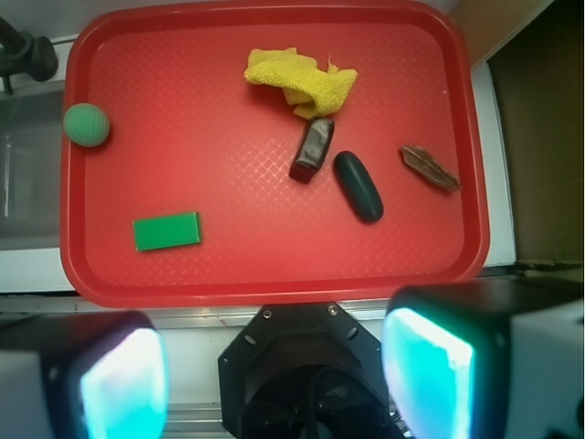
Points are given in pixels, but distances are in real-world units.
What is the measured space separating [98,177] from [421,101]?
0.35 metres

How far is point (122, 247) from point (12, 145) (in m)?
0.19

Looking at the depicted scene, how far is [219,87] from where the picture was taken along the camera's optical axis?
0.32m

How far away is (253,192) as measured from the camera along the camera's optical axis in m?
0.31

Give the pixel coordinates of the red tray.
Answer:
[274,284]

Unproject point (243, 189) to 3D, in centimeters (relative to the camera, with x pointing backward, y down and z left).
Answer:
(-31.0, -3.5, 3.5)

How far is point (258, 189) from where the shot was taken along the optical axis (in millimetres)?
310

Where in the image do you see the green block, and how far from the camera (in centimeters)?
(165, 230), 29.6 centimeters

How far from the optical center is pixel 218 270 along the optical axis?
303mm

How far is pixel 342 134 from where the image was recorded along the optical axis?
0.32 meters

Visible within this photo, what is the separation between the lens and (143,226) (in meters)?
0.30

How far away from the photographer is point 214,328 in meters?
0.30

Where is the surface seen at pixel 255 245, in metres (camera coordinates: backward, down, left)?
(-0.305, 0.022, 0.023)

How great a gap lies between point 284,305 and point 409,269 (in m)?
0.13

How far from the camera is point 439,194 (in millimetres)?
312

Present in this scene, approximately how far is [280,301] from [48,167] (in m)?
0.29
